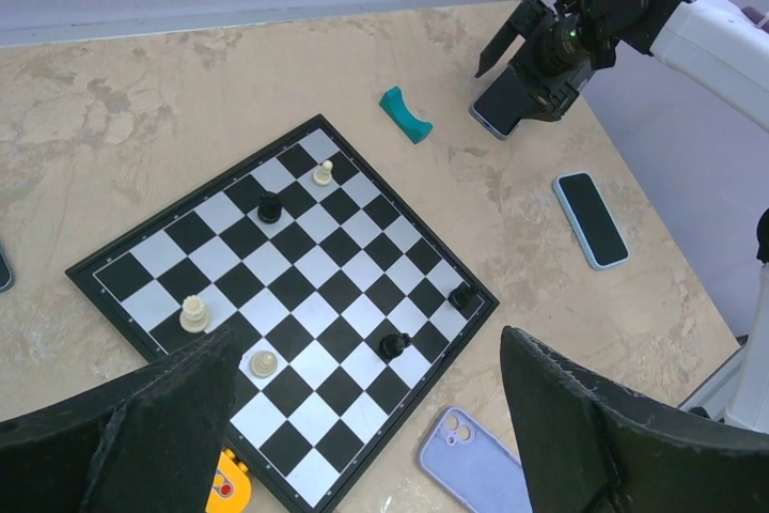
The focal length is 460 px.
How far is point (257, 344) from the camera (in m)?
0.433
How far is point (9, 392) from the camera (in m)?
0.368
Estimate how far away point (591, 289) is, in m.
0.644
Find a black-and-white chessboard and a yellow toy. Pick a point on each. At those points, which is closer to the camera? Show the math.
Black-and-white chessboard: pixel (339, 277), depth ~ 48.7 cm
Yellow toy: pixel (232, 488), depth ~ 37.5 cm
Depths: 37.5 < 48.7
Answer: yellow toy
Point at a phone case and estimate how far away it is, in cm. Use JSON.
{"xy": [468, 460], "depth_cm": 49.0}
